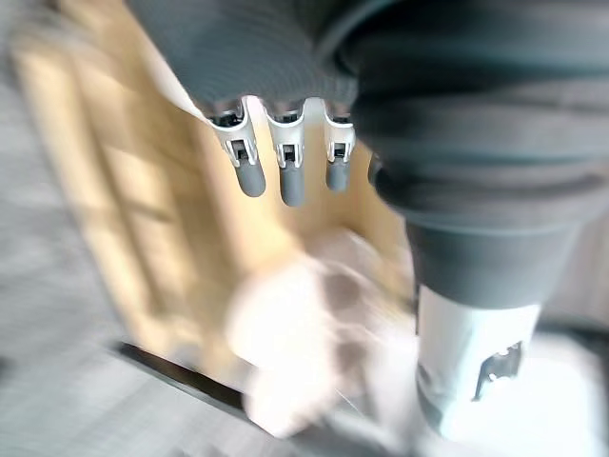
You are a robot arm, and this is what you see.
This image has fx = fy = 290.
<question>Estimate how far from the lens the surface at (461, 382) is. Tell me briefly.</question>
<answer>9.4 cm.</answer>
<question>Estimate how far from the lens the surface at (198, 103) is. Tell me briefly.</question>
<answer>8.3 cm.</answer>
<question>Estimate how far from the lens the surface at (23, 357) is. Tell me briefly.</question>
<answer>43.7 cm.</answer>
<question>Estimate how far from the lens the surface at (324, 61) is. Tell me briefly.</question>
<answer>6.2 cm.</answer>
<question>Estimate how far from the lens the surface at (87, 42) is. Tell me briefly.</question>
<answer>30.3 cm.</answer>
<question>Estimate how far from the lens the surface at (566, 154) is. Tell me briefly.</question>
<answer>5.2 cm.</answer>
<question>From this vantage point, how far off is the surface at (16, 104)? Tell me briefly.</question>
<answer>About 42.3 cm.</answer>
